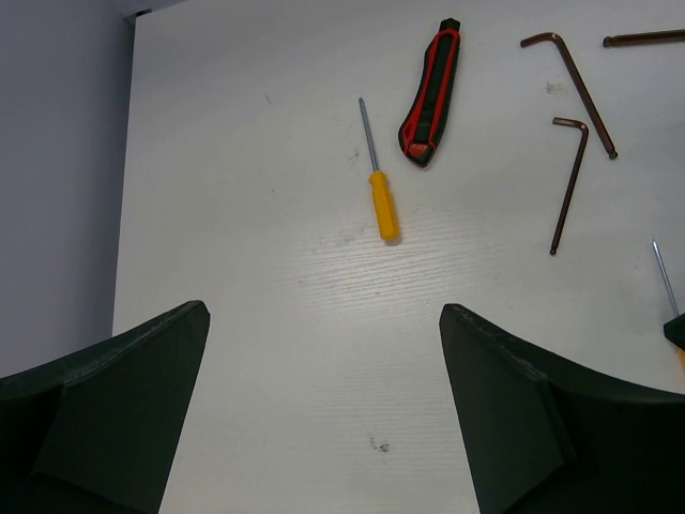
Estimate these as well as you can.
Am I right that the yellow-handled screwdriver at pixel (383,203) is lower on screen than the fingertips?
no
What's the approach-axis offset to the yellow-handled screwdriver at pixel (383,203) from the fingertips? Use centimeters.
21 cm
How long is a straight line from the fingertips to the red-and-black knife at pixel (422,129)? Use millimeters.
294 mm
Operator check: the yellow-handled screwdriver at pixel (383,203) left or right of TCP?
right
